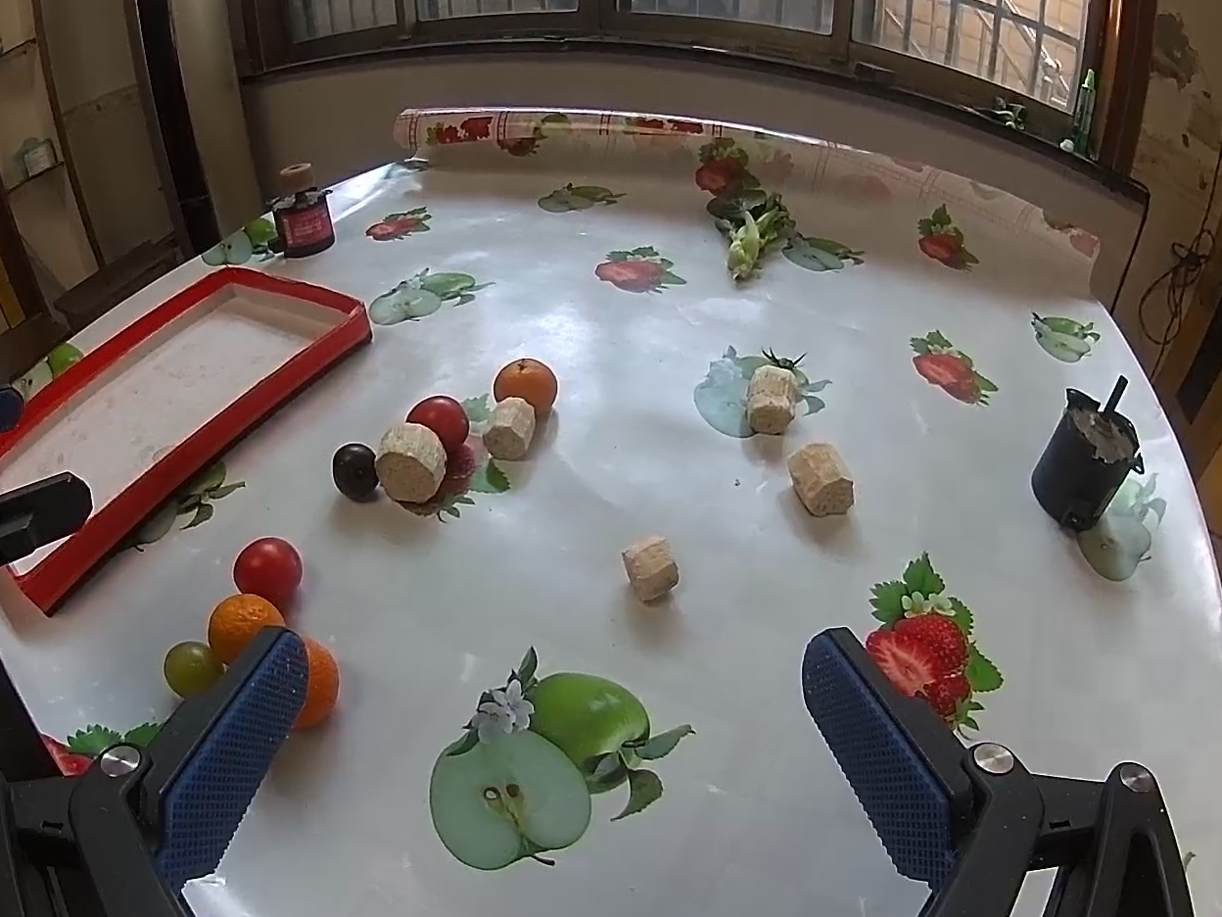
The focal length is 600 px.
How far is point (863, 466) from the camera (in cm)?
31.3
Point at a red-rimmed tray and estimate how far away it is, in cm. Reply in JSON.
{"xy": [212, 338], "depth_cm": 43.9}
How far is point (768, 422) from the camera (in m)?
0.33
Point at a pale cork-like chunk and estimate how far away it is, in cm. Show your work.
Location: (408, 461)
Edge pixels: (401, 501), (420, 425)
Size in pixels = √((420 - 401)² + (501 - 425)²) = 78 px
True size ≈ 4.0 cm
Depth = focal length × true size / size in pixels = 600 × 4.0 / 78 = 30.8 cm
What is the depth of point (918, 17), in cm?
94.6
